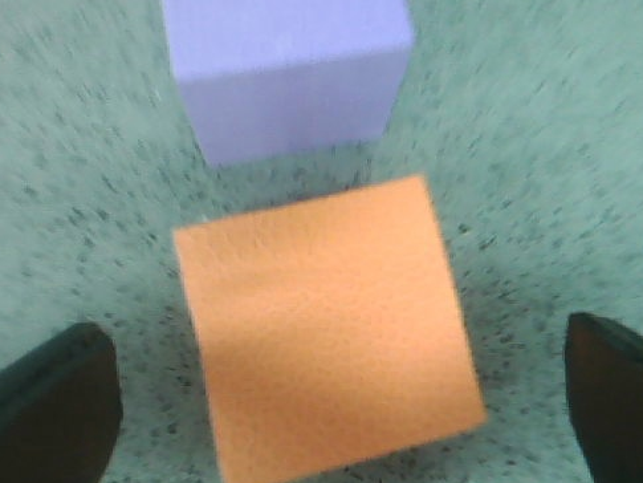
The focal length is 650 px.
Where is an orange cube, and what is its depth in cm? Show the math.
Location: (322, 297)
Edges: (297, 204), (357, 461)
Size in pixels = √((357 - 297)² + (461 - 204)²) = 264 px
True size ≈ 5.8 cm
Distance = focal length · true size / size in pixels = 650 · 5.8 / 264 = 14.3 cm
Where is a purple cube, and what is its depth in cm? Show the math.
Location: (291, 31)
Edges: (169, 48), (406, 11)
Size in pixels = √((406 - 169)² + (48 - 11)²) = 240 px
True size ≈ 6.0 cm
Distance = focal length · true size / size in pixels = 650 · 6.0 / 240 = 16.2 cm
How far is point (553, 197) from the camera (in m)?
0.220
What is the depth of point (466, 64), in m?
0.231
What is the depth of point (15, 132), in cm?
21.3
